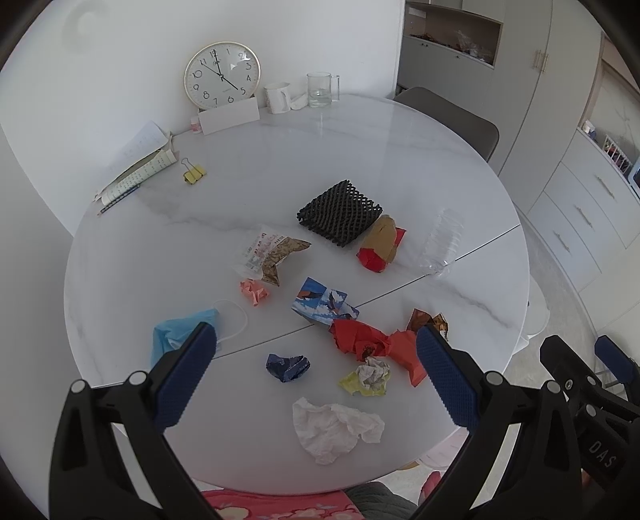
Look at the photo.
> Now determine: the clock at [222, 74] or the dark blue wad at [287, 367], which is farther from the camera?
I'd go with the clock.
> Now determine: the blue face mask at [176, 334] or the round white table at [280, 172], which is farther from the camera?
I'd go with the round white table.
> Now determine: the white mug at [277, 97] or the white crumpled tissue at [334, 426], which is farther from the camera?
I'd go with the white mug.
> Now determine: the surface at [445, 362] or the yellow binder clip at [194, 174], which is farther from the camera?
I'd go with the yellow binder clip at [194, 174].
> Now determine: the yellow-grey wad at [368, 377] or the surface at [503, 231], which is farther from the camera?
I'd go with the surface at [503, 231].
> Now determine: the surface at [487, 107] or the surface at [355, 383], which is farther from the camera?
I'd go with the surface at [487, 107].
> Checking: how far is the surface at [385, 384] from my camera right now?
269 mm from the camera.
